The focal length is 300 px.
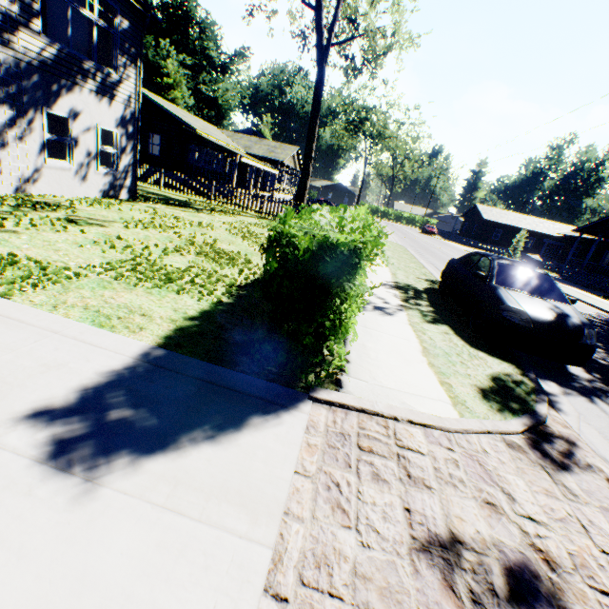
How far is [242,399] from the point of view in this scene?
298 cm

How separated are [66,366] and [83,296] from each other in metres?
1.75

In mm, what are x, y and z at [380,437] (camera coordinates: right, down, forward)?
(721, 1265, 2902)

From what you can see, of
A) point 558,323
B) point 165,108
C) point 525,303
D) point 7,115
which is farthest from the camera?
point 165,108

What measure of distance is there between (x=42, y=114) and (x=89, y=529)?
12099mm

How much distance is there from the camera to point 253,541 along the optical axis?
1.83 m

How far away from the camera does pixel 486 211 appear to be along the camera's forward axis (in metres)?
48.9

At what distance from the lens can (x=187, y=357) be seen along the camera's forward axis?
3.41 metres

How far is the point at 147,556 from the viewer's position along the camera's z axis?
1644 mm

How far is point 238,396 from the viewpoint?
3004 millimetres

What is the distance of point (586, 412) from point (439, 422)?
9.50ft

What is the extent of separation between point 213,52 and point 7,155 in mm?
64617

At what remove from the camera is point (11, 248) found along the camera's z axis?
518 cm

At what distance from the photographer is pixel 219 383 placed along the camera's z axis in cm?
311

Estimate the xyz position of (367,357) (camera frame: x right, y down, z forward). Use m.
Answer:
(0.88, 0.74, 4.25)

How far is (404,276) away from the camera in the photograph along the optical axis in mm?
10648

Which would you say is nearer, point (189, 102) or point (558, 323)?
point (558, 323)

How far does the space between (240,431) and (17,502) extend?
1387 millimetres

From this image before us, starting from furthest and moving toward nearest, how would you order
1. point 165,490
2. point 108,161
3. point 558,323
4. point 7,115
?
point 108,161 > point 7,115 > point 558,323 > point 165,490

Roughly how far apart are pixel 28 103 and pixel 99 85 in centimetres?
279

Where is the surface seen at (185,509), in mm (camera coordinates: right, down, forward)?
(-749, 1286, 1909)

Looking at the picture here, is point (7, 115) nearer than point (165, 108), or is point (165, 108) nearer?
point (7, 115)

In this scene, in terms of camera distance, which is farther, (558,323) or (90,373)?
(558,323)
